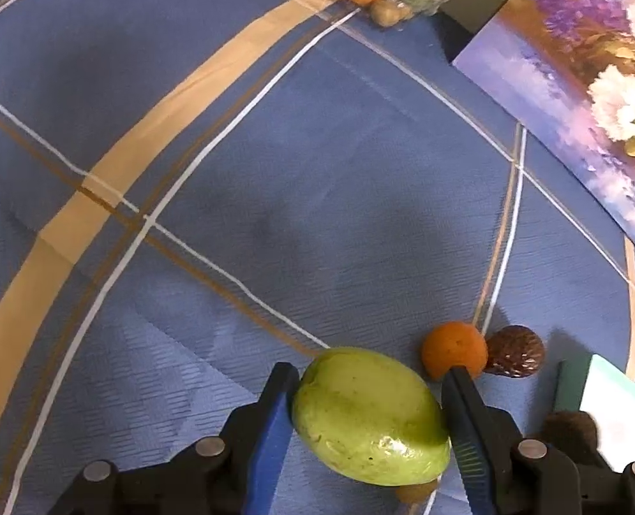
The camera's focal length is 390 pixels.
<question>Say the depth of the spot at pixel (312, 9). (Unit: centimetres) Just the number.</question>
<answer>27.7</answer>
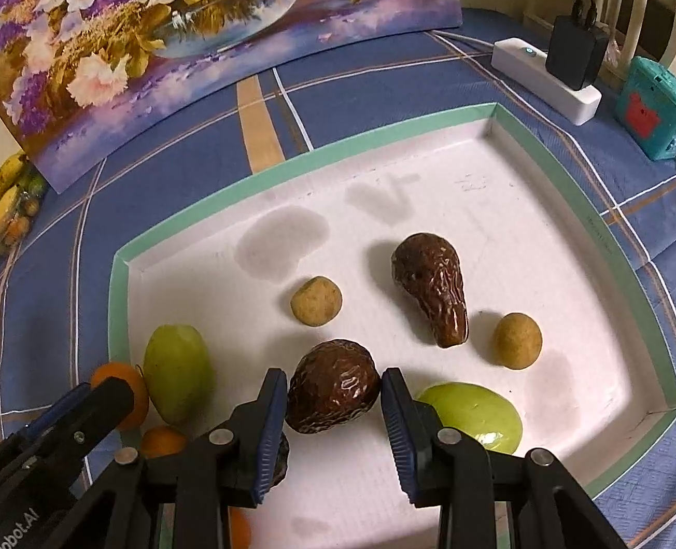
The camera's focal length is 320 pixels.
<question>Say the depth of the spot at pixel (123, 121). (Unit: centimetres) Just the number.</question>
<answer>28.0</answer>
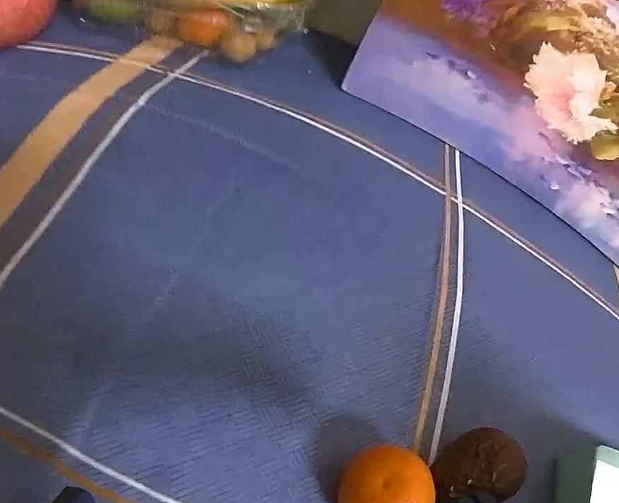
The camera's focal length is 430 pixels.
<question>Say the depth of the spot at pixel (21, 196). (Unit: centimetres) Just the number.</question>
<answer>17.2</answer>
